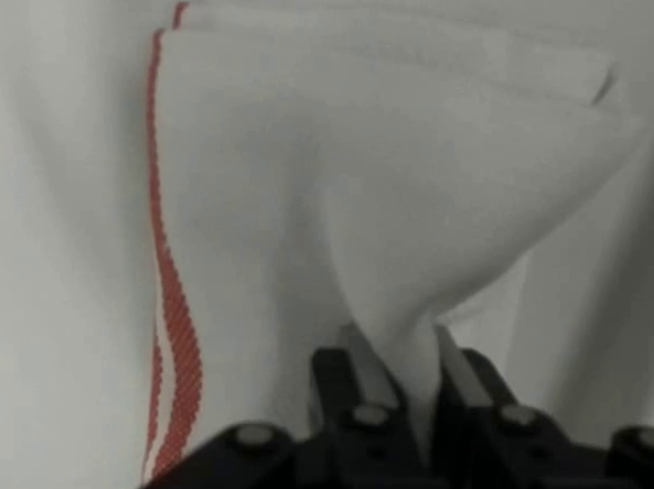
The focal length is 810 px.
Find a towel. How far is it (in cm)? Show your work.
Position in the image: (372, 163)
Opposite edges: (153, 228), (550, 229)
Apparent span = sqrt((550 - 153)**2 + (229 - 228)**2) = 397 px
Actual span ~ 7.8 cm
Distance = focal length * actual span / apparent span = 810 * 7.8 / 397 = 15.9 cm
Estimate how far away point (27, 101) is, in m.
0.213
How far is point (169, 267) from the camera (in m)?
0.171
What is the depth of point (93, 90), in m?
0.210
